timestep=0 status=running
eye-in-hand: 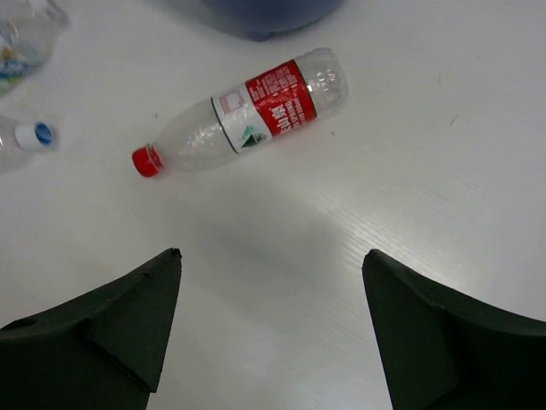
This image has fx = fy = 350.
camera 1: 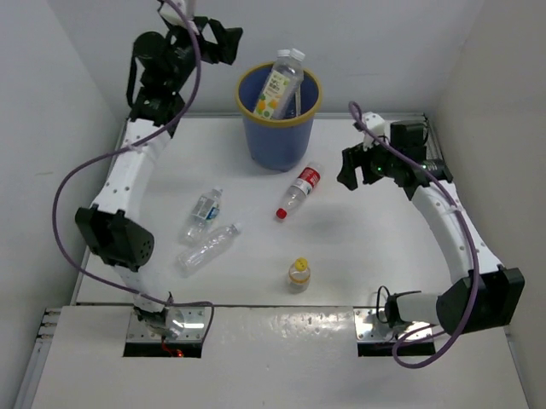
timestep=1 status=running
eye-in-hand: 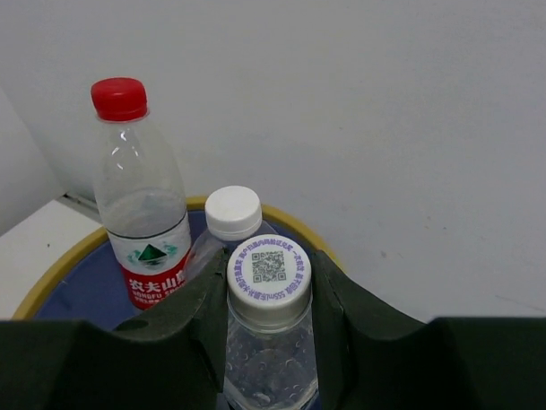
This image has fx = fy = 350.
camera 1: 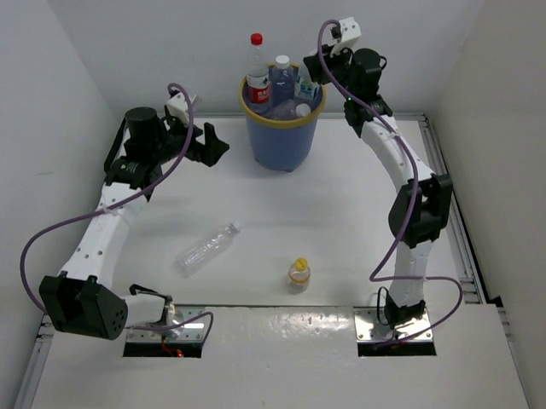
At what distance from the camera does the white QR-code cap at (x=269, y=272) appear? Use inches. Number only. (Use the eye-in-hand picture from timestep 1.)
4.8
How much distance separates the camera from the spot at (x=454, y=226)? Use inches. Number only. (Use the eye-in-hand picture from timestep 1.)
14.4
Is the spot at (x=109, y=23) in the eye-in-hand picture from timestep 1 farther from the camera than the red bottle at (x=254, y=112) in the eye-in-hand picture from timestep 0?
yes
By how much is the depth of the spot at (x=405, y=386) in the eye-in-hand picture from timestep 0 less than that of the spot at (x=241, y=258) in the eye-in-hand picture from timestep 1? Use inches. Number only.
1.0
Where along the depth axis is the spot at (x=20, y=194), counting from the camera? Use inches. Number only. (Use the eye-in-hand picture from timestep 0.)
16.7
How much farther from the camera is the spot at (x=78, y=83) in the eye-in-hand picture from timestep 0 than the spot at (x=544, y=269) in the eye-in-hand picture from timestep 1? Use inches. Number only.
3.2
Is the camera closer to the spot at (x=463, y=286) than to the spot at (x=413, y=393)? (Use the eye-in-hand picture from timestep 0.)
no
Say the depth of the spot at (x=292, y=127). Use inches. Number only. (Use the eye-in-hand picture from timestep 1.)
15.6
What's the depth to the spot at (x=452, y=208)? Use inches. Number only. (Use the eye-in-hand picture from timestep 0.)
14.2
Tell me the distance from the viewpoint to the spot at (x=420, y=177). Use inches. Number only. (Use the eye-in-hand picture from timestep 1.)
13.9
